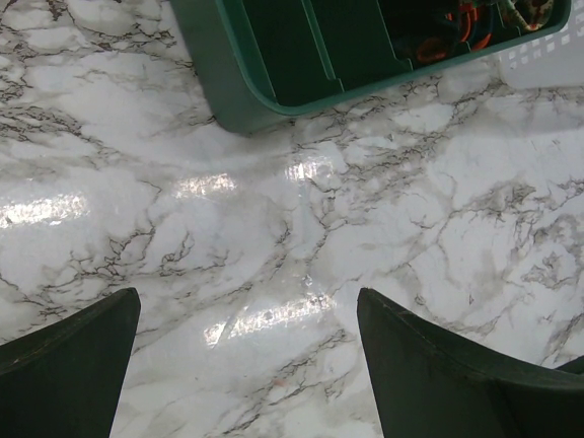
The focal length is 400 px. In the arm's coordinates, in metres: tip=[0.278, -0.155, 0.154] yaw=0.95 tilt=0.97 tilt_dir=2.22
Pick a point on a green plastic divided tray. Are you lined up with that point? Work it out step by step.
Green plastic divided tray: pixel (274, 60)
Spot straight below the gripper: (172, 281)
Error right in the image ~ 0.059 m
Error up in the image ~ 0.151 m
Image right, in the arm's axes = (cos(yaw), sin(yaw)) = (cos(0.95), sin(0.95)) = (0.582, 0.813)
Image up, in the arm's axes = (-sin(yaw), cos(yaw)) = (-0.813, 0.582)
Move = error right * image right + error up * image up = 0.059 * (0.582, 0.813) + 0.151 * (-0.813, 0.582) = (-0.088, 0.136) m
Target = tip + move = (0.278, -0.155) + (-0.088, 0.136) = (0.190, -0.019) m
Length of the move = sqrt((-0.088)**2 + 0.136**2) = 0.162 m
Lined up (within 0.02 m)? 0.162 >= 0.02, so no
